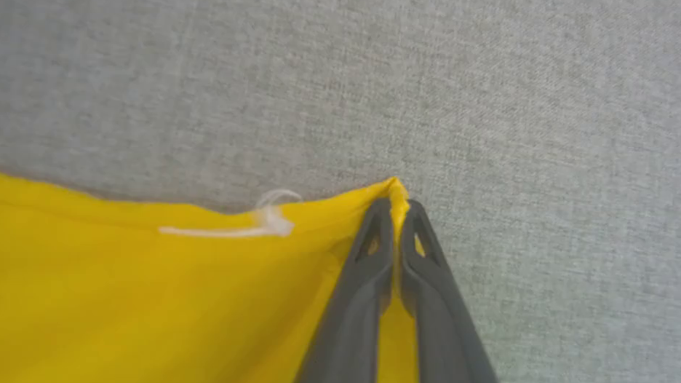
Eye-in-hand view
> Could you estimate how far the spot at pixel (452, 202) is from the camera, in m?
0.100 m.
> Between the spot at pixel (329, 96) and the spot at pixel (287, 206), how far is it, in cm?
3.2 cm.
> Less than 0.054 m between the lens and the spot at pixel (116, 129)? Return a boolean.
False
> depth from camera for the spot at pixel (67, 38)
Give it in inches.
3.6 in.
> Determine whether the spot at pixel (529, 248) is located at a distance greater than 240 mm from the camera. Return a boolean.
False
